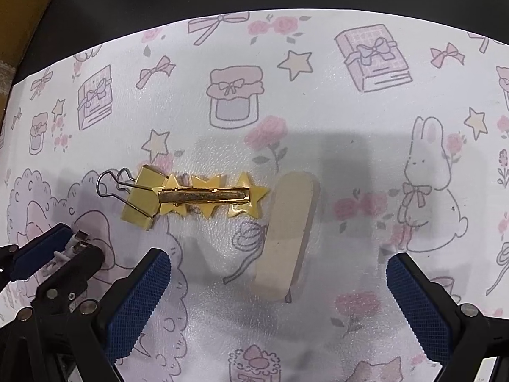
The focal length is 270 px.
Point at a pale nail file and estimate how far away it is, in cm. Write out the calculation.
Position in the image: (296, 191)
Edges: (269, 300), (301, 171)
Span in the image = √((301 − 269)² + (300 − 171)²) = 133 px
True span ≈ 7.0 cm
Depth = focal length × true span / span in the image = 270 × 7.0 / 133 = 14.2 cm
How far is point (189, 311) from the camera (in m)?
0.140
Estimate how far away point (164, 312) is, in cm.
14.1
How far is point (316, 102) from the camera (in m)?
0.137
